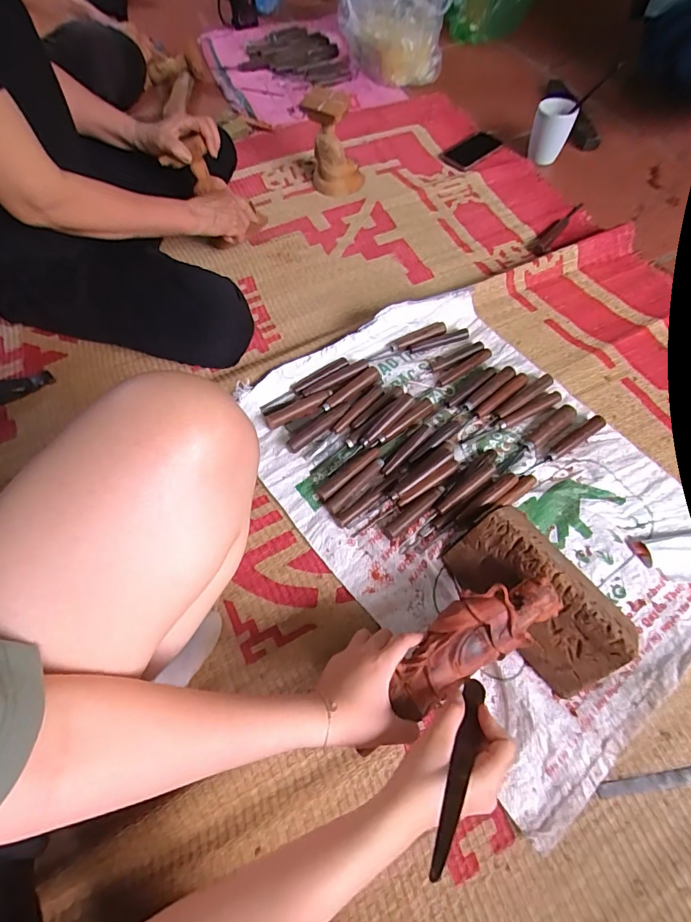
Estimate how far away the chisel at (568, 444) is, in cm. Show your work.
Edges: (522, 474), (604, 418)
Actual size ≈ 14.6 cm
Apparent size = √((604 - 522)² + (474 - 418)²) = 99 px
Focal length ≈ 430 px
Depth = focal length · actual size / apparent size = 430 · 14.6 / 99 = 63.4 cm
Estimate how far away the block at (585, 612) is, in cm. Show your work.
Edges: (473, 526), (610, 674)
Actual size ≈ 24.3 cm
Apparent size = √((610 - 473)² + (674 - 526)²) = 202 px
Depth = focal length · actual size / apparent size = 430 · 24.3 / 202 = 51.7 cm
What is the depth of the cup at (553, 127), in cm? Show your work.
Edges: (564, 97), (535, 164)
Actual size ≈ 16.6 cm
Apparent size = √((564 - 535)² + (164 - 97)²) = 73 px
Depth = focal length · actual size / apparent size = 430 · 16.6 / 73 = 97.8 cm
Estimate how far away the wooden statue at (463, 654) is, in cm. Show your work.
Edges: (388, 697), (548, 581)
Actual size ≈ 21.1 cm
Apparent size = √((548 - 388)² + (697 - 581)²) = 198 px
Depth = focal length · actual size / apparent size = 430 · 21.1 / 198 = 45.8 cm
